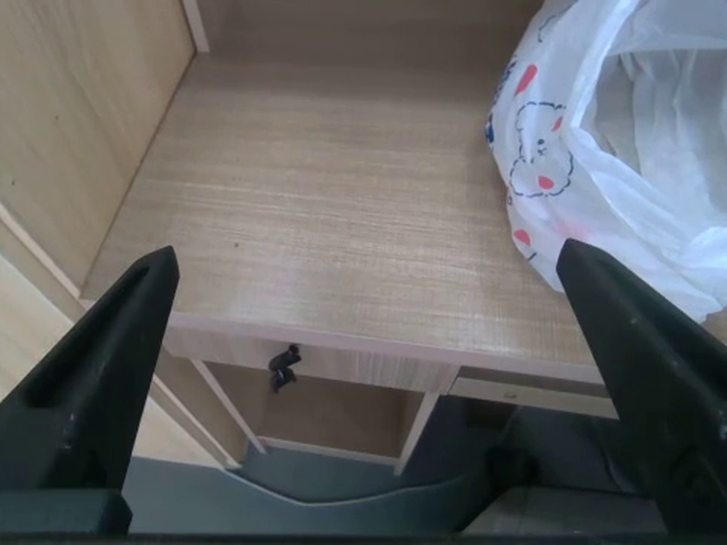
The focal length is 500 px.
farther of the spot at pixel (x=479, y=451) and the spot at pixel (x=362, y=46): spot at pixel (x=479, y=451)
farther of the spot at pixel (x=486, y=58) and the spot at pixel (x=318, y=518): spot at pixel (x=318, y=518)
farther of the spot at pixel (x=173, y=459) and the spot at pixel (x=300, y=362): spot at pixel (x=173, y=459)
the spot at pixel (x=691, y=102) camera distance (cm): 44
